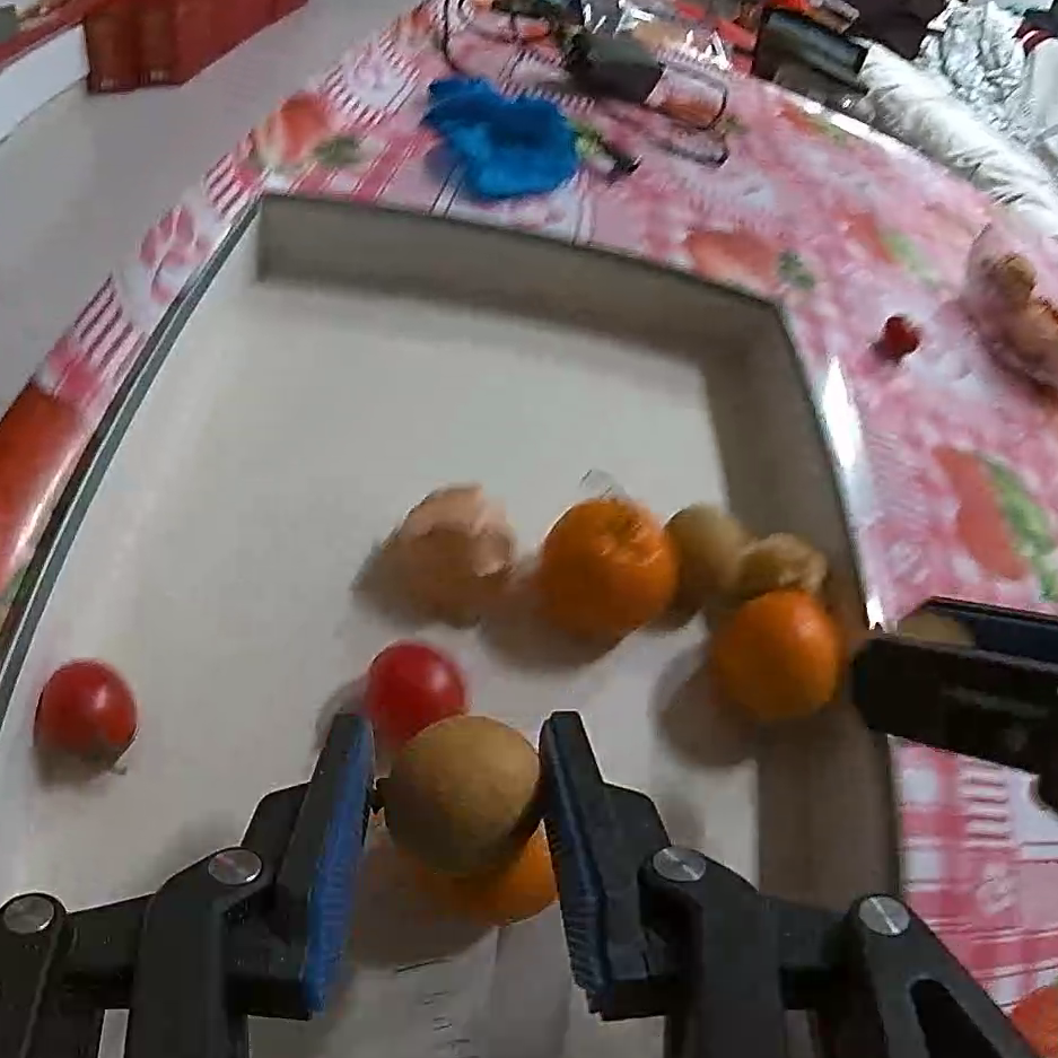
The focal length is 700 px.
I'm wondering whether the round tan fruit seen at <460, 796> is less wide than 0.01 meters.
no
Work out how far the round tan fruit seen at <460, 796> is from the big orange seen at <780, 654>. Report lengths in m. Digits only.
0.099
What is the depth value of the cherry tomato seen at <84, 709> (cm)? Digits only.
13.7
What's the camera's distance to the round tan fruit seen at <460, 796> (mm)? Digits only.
100
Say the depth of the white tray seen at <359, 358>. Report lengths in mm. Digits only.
232
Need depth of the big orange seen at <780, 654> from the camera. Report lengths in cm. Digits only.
15.7
